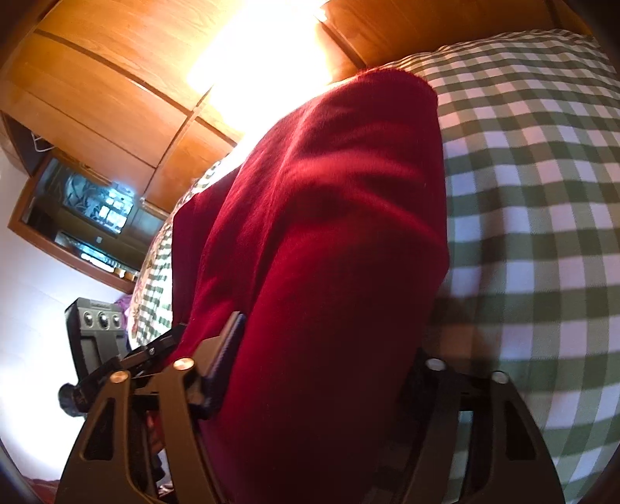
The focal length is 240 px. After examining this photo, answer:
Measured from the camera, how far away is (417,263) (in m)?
0.076

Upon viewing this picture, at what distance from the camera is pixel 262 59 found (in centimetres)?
31.7

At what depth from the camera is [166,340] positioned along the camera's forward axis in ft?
0.669

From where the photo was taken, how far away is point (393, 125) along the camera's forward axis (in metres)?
0.091

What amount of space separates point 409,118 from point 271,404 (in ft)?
0.427

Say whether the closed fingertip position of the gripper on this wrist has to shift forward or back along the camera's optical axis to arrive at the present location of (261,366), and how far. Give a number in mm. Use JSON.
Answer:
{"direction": "back", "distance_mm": 54}

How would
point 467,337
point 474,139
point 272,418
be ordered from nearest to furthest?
1. point 272,418
2. point 467,337
3. point 474,139

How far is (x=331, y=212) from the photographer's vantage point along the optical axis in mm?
85

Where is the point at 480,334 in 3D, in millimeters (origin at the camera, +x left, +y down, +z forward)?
(-76, 34, 84)

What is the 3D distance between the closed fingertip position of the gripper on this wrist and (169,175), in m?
0.853

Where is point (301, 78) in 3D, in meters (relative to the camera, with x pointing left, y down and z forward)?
(0.016, -0.336, 0.349)

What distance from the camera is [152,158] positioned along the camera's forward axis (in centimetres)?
62.8

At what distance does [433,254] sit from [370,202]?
0.029 meters

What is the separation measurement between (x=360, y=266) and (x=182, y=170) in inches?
31.97

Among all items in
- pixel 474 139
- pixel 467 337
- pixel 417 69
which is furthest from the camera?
pixel 417 69

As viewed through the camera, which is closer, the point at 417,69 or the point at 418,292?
the point at 418,292

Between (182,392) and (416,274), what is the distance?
0.088m

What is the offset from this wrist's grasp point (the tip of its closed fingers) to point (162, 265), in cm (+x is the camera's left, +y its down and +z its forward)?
(34.3, -2.3, 35.0)

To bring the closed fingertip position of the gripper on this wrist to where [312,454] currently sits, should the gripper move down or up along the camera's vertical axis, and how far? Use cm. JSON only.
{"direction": "down", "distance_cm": 2.9}

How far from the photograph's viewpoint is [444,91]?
142mm

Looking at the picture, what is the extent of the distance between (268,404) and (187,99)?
1.991 ft

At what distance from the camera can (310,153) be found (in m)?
0.102

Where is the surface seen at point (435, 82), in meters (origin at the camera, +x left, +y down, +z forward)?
(-0.116, -0.164, 0.153)

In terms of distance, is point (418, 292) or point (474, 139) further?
point (474, 139)

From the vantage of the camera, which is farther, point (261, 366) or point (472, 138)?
point (472, 138)

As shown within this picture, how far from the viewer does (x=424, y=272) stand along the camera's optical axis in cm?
7.6

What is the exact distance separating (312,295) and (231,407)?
0.051 m
